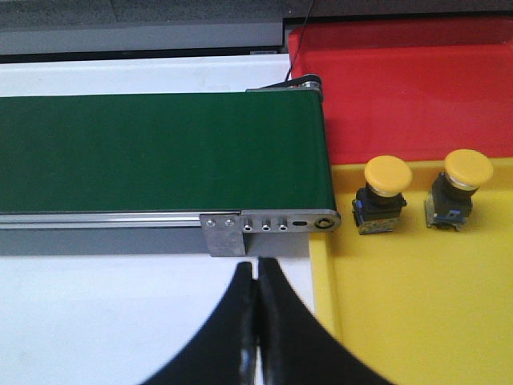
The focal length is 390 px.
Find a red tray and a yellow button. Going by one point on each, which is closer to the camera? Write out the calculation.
Red tray: at (418, 90), depth ~ 50.2 cm
Yellow button: at (387, 172), depth ~ 32.3 cm
Depths: 32.3 < 50.2
Closer: yellow button
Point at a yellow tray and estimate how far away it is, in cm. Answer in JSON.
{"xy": [415, 297], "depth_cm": 33.5}
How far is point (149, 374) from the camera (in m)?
0.310
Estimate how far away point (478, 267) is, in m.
0.348
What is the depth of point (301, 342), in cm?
7.2
